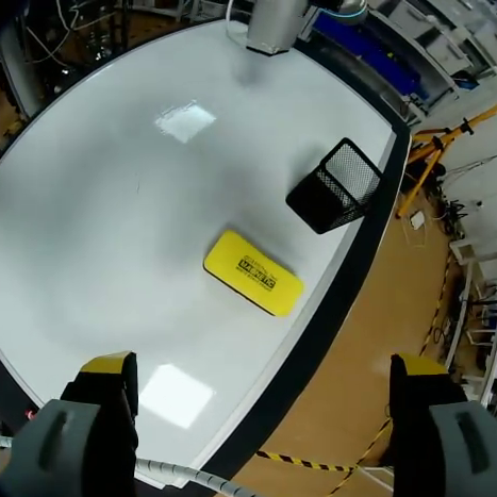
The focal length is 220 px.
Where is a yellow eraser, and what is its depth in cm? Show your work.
Position in the image: (233, 261)
Opposite edges: (214, 247), (295, 303)
Span in pixels = √((295 − 214)² + (303 − 247)²) = 98 px
Real span ≈ 11.0 cm
Depth = focal length × real span ÷ span in pixels = 220 × 11.0 ÷ 98 = 24.7 cm
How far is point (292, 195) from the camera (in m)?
0.296
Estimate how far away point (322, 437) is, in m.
1.055
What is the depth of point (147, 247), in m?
0.230
